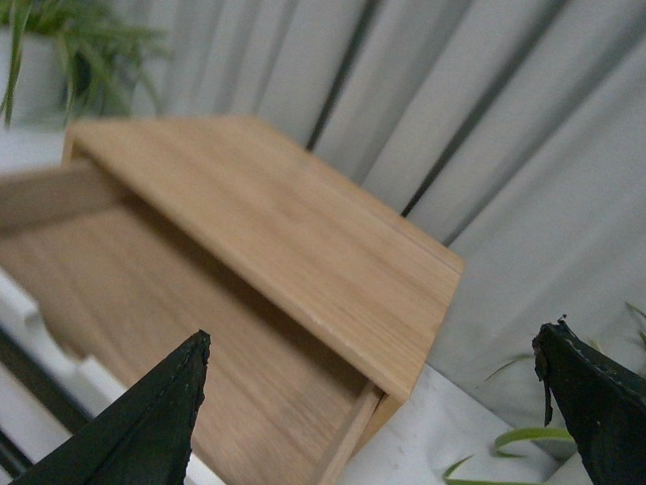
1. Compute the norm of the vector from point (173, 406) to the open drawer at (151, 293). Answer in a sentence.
distance from point (173, 406) to the open drawer at (151, 293) is roughly 28.8 cm
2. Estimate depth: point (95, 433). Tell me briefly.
From the lens, point (95, 433) is about 6.7 cm away.
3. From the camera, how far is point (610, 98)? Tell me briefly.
The camera's distance to point (610, 98) comes out to 40.2 cm.
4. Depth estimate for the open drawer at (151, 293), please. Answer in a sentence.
The camera is separated from the open drawer at (151, 293) by 34.4 cm.
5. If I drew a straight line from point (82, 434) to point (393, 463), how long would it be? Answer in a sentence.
The segment joining point (82, 434) and point (393, 463) has a length of 47.7 cm.
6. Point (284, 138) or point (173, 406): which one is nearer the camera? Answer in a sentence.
Comparing how far point (284, 138) and point (173, 406) are from the camera, the nearer is point (173, 406).
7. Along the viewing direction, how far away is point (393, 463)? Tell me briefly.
Point (393, 463) lies at roughly 47.1 cm from the camera.
